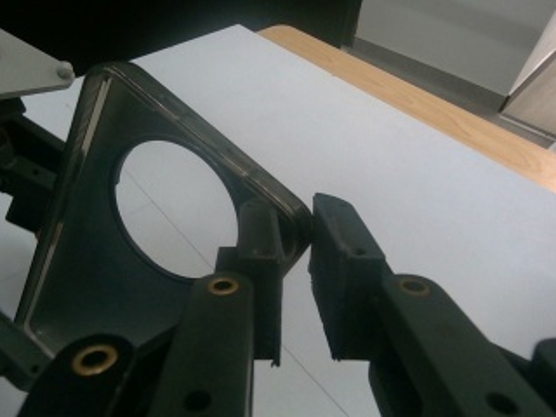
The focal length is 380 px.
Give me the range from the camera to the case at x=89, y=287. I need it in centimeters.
14.6 cm.
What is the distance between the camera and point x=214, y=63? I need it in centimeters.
50.7 cm.
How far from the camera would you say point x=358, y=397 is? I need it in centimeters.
24.0 cm.
